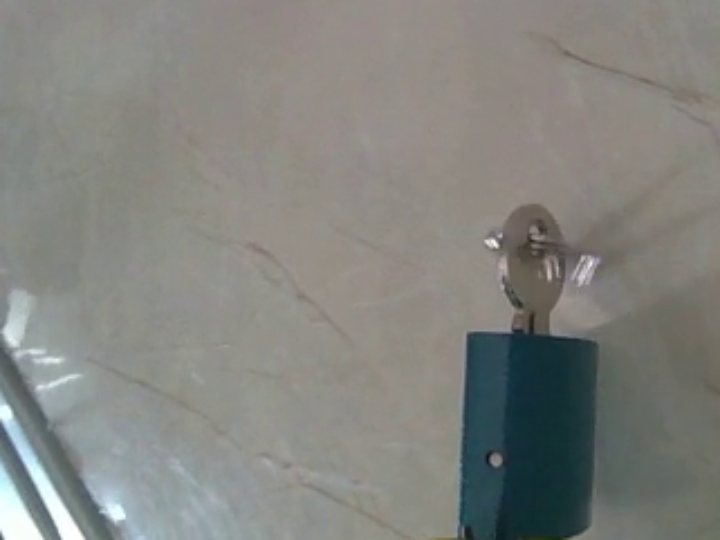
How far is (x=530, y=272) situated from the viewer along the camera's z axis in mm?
111

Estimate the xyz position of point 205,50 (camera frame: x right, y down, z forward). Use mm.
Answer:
(-31, -45, 186)

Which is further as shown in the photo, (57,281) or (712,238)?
(57,281)

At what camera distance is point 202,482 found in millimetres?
194

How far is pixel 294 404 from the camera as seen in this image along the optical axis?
0.554 ft

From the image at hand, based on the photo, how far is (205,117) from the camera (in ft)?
0.614

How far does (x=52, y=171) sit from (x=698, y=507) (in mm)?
189

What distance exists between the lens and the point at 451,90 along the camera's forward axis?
13.6cm

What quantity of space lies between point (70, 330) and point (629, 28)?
172 millimetres

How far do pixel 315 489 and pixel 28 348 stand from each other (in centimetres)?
12.5

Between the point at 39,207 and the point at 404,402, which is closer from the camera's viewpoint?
the point at 404,402

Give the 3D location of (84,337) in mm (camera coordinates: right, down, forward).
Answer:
(-68, 17, 232)

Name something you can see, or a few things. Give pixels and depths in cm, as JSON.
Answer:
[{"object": "padlock", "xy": [528, 438], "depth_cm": 9.7}, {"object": "silver key", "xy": [532, 261], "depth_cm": 11.1}]

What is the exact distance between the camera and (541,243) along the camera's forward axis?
0.112 metres

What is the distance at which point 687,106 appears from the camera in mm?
106

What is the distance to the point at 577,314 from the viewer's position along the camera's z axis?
0.120 metres

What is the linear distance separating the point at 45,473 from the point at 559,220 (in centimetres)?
18.2

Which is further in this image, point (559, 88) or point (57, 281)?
point (57, 281)
